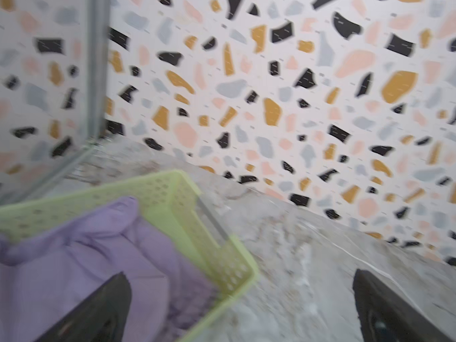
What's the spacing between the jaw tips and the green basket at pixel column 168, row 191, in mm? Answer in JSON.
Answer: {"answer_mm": 327}
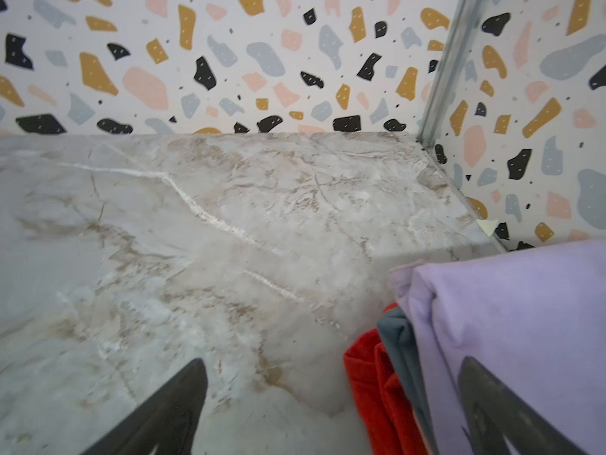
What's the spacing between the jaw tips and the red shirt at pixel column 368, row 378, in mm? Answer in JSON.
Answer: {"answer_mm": 111}
